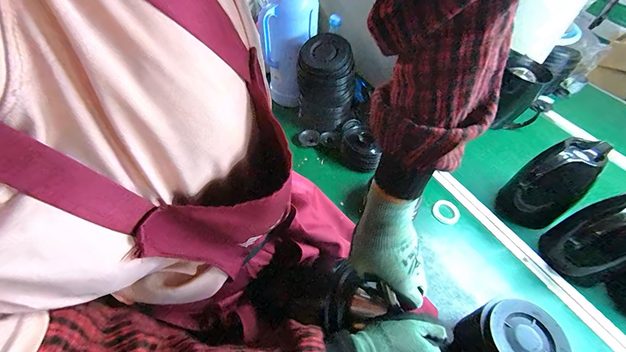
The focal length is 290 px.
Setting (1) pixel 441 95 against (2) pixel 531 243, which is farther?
(2) pixel 531 243

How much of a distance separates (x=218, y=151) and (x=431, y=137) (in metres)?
0.163

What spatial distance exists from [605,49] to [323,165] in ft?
4.299

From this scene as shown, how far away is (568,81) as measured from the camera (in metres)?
0.949

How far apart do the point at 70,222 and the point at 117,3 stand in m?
0.122

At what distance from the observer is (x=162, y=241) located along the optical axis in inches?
8.47

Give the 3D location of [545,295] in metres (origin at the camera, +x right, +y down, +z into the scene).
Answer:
(0.446, 0.229, 0.564)

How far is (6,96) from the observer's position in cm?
13.4

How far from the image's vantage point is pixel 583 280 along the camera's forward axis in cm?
59.1

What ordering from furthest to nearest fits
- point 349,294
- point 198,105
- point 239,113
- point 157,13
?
point 349,294 > point 239,113 > point 198,105 > point 157,13

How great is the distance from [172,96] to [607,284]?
802 mm

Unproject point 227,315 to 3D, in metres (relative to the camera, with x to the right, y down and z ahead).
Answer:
(-0.123, 0.201, 0.425)

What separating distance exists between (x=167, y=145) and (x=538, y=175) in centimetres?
71.8

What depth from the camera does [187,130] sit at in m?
0.181

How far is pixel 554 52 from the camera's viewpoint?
92.2 cm

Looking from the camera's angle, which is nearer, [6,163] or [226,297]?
[6,163]

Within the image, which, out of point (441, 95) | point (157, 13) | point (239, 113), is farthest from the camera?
point (441, 95)

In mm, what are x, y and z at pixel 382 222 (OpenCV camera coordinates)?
(72, 48, 303)

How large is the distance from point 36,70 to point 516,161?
948 mm

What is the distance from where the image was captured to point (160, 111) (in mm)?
168

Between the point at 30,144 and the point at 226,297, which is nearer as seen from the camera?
the point at 30,144

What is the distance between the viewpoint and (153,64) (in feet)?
0.506

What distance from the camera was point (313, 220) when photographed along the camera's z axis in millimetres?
460
